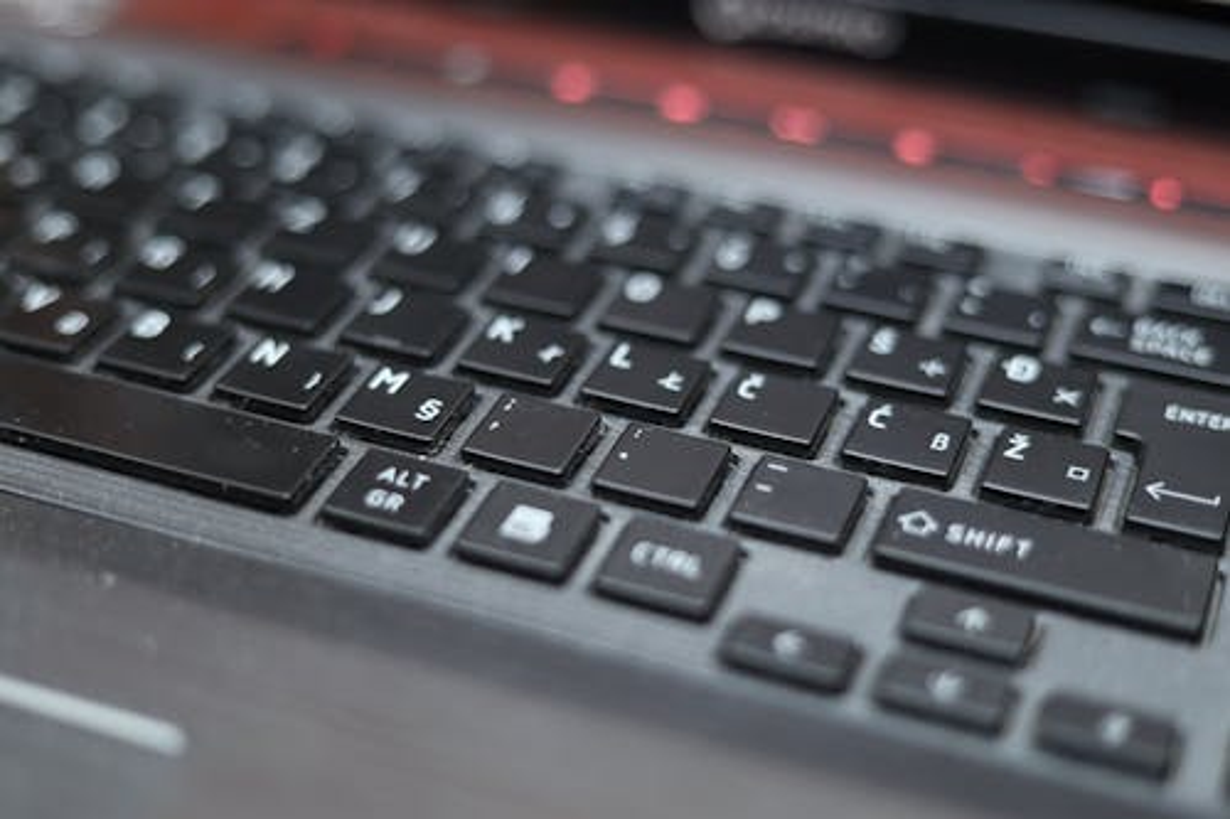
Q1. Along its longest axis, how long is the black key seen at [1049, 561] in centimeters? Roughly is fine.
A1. 4

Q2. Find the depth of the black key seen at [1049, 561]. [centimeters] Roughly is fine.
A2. 29

